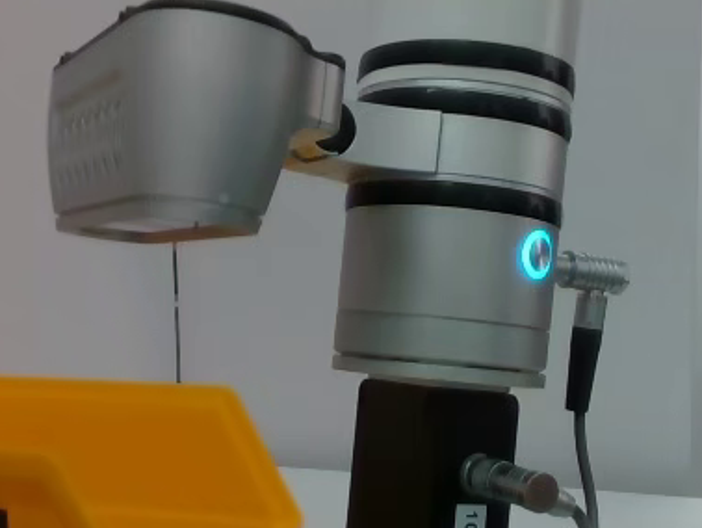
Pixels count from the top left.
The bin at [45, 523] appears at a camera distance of 40.2 cm.
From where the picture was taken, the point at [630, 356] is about 80.1 cm away.
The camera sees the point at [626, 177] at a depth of 79.9 cm.
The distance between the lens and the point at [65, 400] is 54.8 cm.
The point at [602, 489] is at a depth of 80.8 cm.
